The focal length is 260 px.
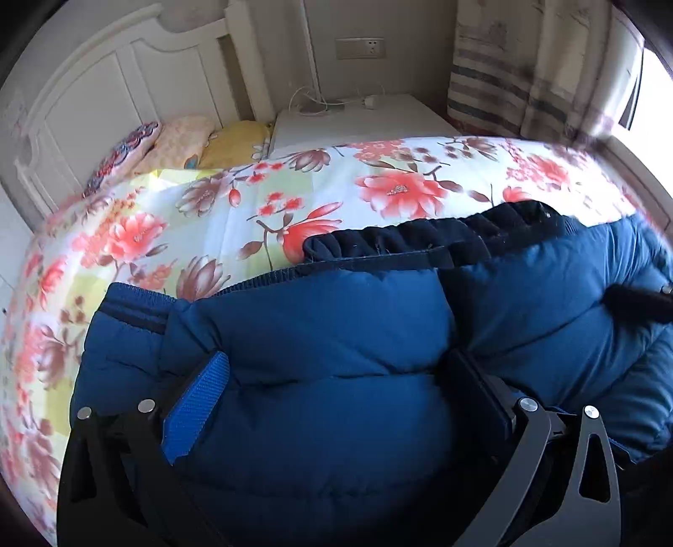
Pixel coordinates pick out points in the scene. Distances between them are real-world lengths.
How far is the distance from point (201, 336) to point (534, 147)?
42.6 centimetres

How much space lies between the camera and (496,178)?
0.690 ft

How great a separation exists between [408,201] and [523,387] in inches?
6.30

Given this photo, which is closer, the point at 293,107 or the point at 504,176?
the point at 504,176

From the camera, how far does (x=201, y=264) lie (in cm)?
18.6

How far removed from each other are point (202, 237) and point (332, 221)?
0.377ft

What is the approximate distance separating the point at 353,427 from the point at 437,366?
4.4 cm

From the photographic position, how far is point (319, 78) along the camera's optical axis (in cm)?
68.5

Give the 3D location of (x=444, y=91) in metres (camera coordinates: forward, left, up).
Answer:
(0.744, -0.408, 0.718)

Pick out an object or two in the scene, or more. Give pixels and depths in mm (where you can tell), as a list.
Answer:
- white headboard (109, 93)
- dark ribbed hem (421, 242): 145 mm
- white nightstand (358, 122): 607 mm
- floral bedspread (253, 202): 221 mm
- wall socket (360, 47)
- blue puffer jacket (328, 337): 99 mm

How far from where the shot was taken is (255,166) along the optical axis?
25.9 cm

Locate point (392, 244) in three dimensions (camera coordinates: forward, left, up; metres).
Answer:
(0.144, -0.031, 0.019)

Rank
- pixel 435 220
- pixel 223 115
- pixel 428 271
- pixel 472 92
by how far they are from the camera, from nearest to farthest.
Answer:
pixel 428 271 → pixel 435 220 → pixel 472 92 → pixel 223 115

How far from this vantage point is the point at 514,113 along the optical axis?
1.540ft

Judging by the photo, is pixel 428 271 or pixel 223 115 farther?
pixel 223 115

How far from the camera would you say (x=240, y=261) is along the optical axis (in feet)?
0.596

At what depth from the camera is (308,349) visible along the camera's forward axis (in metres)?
0.098

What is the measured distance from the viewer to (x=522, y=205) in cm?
15.2
